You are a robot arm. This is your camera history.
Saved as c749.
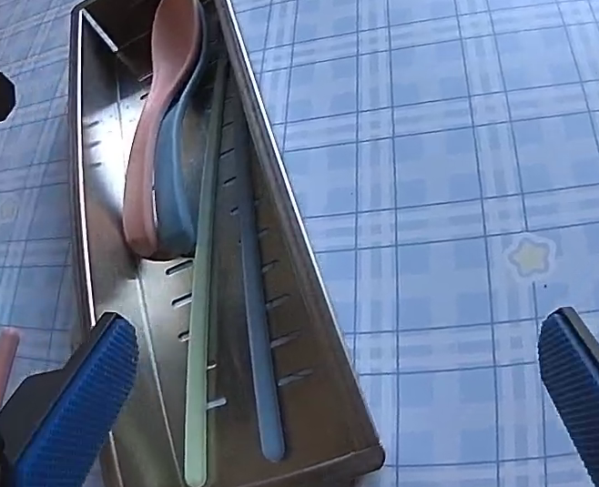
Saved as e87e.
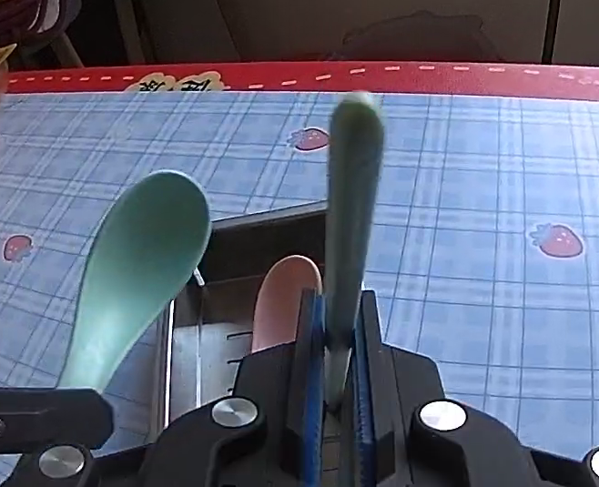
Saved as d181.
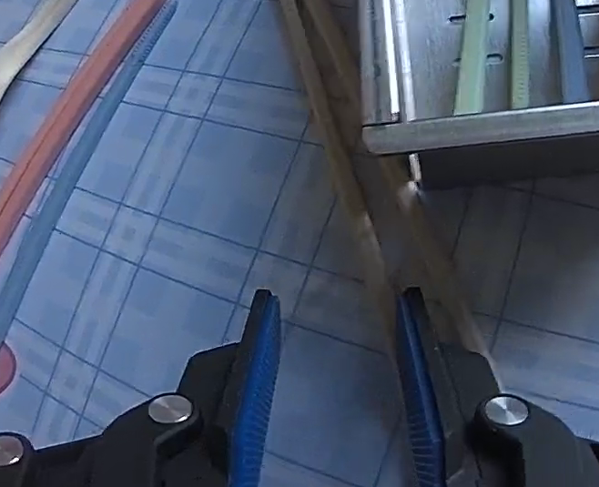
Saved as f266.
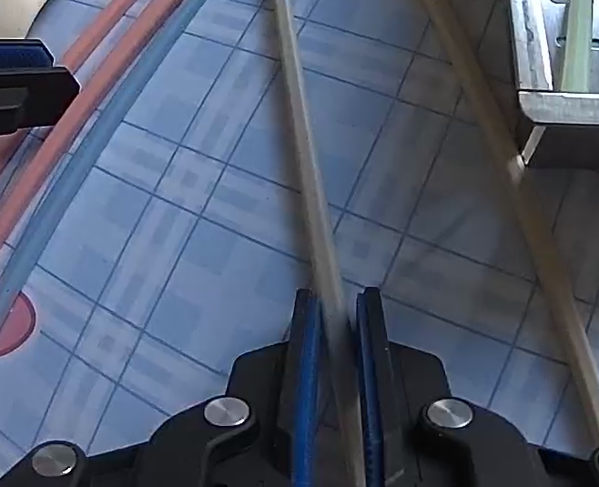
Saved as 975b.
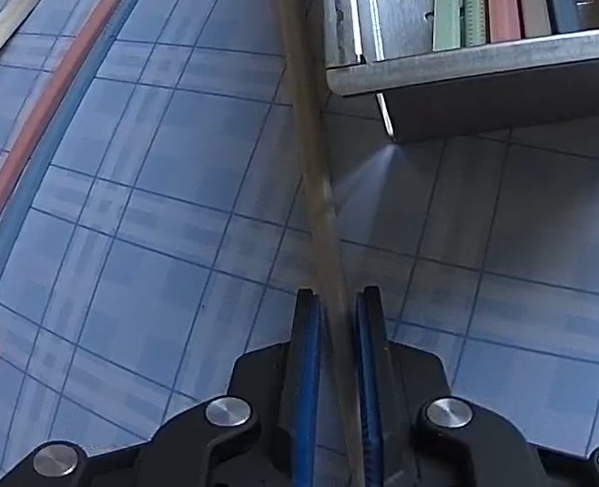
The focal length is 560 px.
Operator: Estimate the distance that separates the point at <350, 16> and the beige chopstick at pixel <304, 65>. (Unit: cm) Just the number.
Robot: 4.8
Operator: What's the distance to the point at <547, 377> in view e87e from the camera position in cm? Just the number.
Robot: 24.1
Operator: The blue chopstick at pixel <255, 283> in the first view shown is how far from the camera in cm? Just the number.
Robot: 23.0
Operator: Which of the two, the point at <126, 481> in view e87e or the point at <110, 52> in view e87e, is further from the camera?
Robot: point at <110, 52> in view e87e
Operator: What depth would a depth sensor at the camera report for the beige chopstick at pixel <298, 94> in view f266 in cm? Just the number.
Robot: 15.2
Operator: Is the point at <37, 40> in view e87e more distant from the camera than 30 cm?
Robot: yes
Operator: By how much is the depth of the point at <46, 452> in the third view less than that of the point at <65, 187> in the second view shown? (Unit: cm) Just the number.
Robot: 32.6
